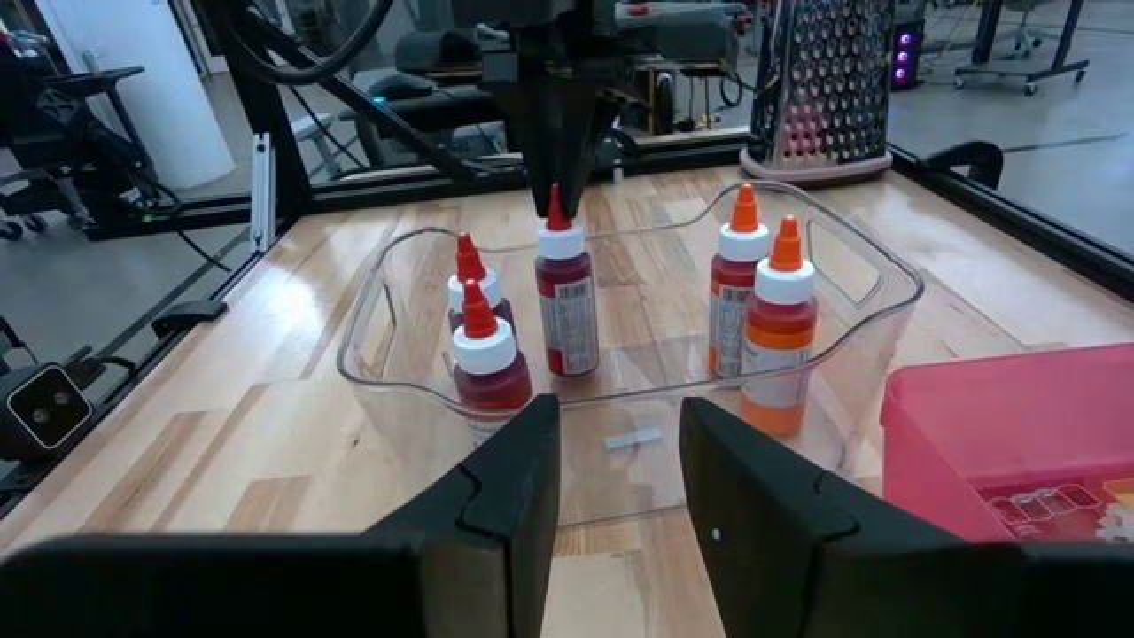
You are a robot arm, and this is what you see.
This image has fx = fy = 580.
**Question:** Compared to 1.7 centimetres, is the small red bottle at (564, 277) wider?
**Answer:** yes

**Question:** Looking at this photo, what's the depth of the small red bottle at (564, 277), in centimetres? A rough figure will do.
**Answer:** I'd estimate 34 centimetres.

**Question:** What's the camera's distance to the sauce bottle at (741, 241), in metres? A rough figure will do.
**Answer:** Roughly 0.30 metres.

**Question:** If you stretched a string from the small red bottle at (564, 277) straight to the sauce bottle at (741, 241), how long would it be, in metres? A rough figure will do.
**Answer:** Estimated: 0.10 metres.

